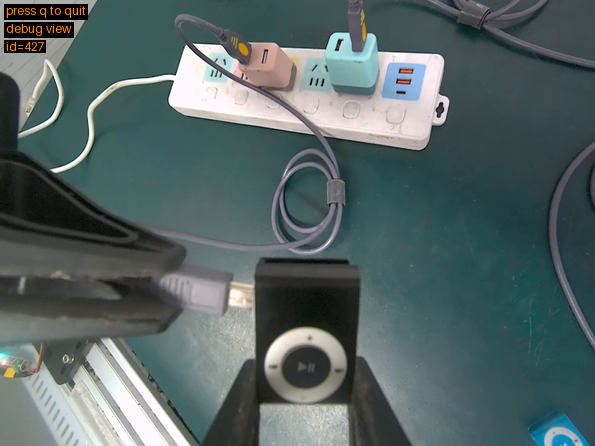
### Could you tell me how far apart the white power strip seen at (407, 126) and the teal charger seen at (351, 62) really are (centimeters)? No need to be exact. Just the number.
7

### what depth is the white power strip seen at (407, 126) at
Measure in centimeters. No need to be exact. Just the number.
27

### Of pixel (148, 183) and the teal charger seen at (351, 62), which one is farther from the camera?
pixel (148, 183)

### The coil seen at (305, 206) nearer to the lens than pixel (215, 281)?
Nope

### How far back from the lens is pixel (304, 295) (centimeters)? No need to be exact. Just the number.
8

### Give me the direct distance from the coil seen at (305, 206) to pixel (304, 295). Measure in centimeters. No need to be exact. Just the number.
24

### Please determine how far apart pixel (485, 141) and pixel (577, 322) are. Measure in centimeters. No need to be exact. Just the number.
15

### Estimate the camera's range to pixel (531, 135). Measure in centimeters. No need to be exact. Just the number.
26

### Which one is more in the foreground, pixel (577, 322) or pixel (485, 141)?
pixel (577, 322)

